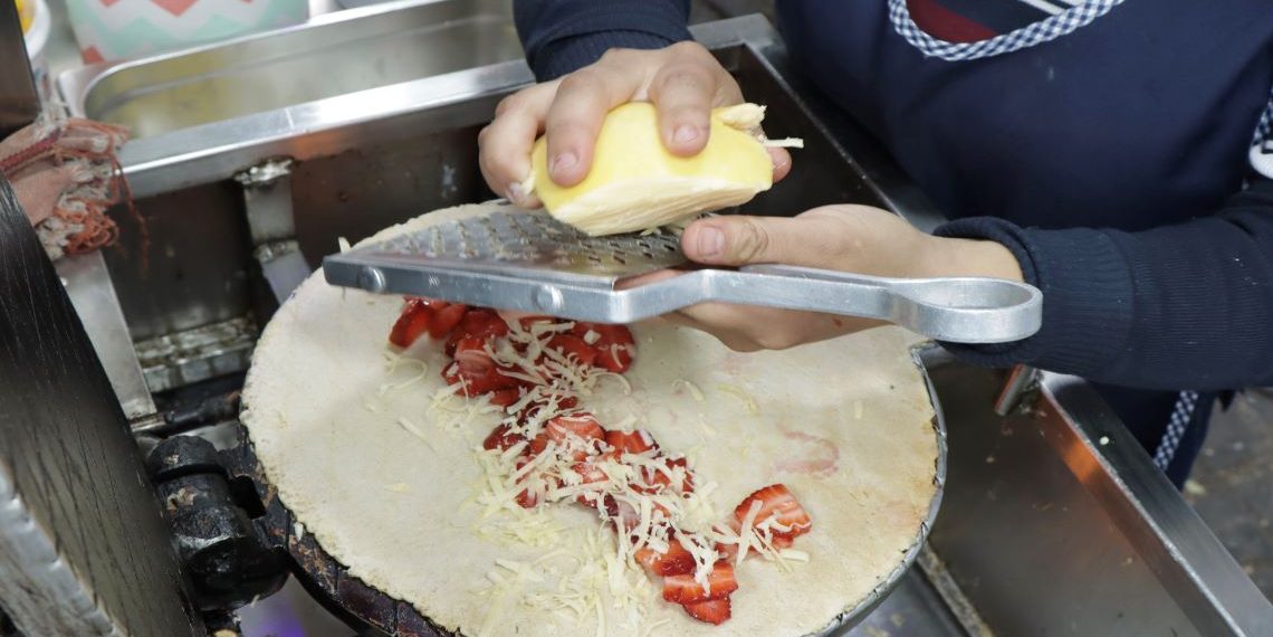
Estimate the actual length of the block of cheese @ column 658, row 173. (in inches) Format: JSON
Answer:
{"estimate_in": 4.4}
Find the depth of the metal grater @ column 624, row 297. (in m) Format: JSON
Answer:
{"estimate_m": 0.590}
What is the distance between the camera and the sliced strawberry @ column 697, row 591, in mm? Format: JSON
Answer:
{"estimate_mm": 723}
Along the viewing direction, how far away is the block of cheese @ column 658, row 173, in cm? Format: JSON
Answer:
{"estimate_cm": 67.3}
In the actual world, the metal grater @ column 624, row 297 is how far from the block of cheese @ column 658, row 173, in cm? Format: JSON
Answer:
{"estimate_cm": 10.3}
